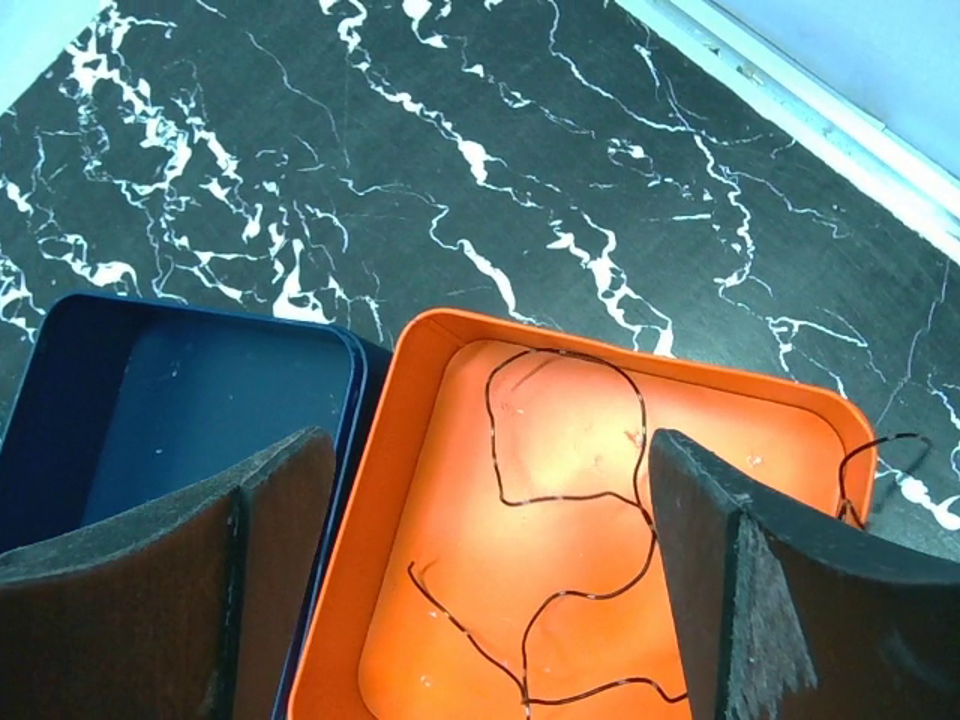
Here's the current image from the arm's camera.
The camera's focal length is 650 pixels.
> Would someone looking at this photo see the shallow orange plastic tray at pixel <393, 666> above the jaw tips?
no
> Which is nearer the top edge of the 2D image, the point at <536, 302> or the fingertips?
the point at <536, 302>
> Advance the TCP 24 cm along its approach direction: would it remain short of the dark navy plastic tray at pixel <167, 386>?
no
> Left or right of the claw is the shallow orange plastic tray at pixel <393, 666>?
left
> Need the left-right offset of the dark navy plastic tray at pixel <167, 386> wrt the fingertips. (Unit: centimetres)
left 18.8 cm
